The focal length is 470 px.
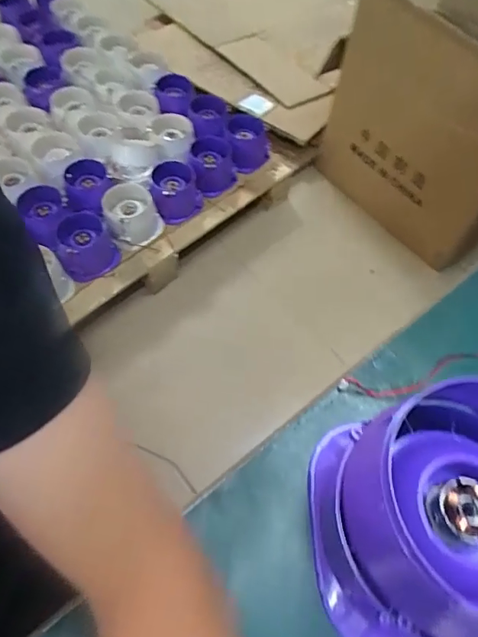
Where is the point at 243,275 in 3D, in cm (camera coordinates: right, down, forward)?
(1.5, -12.7, 138.7)

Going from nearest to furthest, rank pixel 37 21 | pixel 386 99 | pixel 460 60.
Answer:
pixel 460 60 < pixel 386 99 < pixel 37 21

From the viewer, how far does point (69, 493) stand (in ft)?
0.66

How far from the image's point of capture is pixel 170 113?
4.472ft

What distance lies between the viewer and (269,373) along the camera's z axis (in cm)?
128.8

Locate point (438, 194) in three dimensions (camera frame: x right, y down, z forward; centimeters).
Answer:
(53.7, -33.4, 126.9)

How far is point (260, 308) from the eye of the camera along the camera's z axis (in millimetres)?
1349

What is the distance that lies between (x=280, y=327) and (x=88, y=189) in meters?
0.62

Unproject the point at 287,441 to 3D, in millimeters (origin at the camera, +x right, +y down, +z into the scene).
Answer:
(34, 85, 327)

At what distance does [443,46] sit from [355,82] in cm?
23.7

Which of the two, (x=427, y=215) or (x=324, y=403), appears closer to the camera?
(x=324, y=403)

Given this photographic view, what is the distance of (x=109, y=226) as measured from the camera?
3.765 ft

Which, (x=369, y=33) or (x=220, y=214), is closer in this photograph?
(x=369, y=33)

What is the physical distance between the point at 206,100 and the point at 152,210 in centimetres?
45.4

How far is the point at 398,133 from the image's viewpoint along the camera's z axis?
45.33 inches

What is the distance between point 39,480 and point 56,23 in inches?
68.37

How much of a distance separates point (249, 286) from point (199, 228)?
238 millimetres

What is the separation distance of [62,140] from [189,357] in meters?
0.68

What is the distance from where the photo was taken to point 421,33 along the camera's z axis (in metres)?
0.86

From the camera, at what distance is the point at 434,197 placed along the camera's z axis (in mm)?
1281

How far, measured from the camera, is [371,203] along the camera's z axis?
4.826 feet

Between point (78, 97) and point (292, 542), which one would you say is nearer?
point (292, 542)

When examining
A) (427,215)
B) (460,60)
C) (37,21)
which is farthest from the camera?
(37,21)
